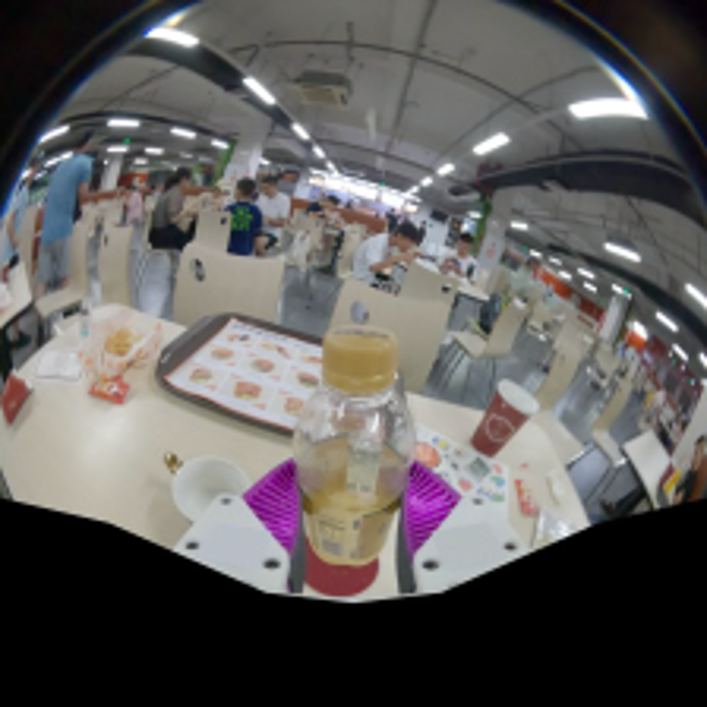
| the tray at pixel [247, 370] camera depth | 46.7 cm |
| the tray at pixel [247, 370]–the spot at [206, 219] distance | 195.4 cm |
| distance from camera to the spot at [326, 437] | 9.3 cm |
